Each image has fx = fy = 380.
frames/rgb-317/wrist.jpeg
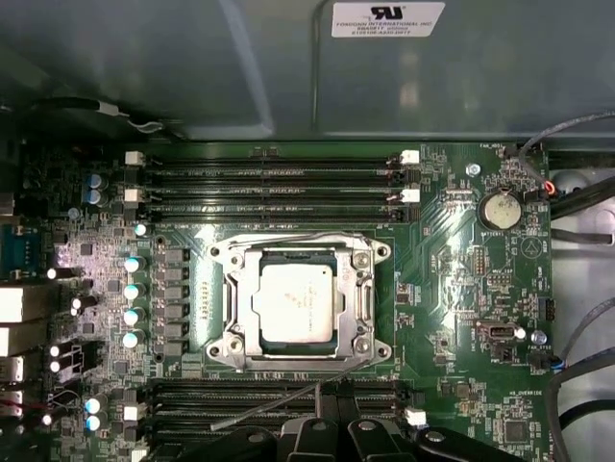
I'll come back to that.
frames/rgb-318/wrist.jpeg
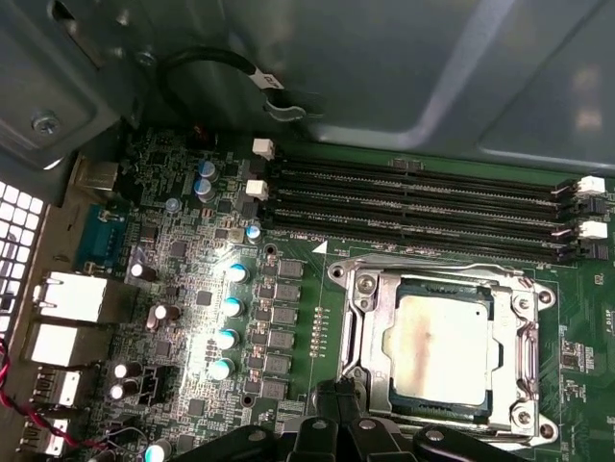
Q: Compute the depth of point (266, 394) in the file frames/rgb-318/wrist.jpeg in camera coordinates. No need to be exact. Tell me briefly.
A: Estimated at 16 cm.
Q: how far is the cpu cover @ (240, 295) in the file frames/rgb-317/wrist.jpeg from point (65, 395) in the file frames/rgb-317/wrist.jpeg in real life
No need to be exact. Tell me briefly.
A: Roughly 11 cm.
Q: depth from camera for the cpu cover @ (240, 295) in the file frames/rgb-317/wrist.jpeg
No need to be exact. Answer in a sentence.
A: I'd estimate 21 cm.
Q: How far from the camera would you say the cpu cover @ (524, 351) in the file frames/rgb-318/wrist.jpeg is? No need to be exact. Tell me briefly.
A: Approximately 16 cm.
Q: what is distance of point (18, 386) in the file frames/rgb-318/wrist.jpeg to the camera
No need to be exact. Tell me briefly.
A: Maybe 14 cm.
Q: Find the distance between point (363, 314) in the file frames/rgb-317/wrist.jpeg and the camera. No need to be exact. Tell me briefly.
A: Close to 21 cm.
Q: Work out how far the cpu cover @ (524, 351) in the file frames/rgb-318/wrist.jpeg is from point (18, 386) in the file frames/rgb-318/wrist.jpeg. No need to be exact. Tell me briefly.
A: Somewhere around 20 cm.
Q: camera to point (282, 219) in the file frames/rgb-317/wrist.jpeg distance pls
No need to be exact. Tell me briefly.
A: Depth: 21 cm.
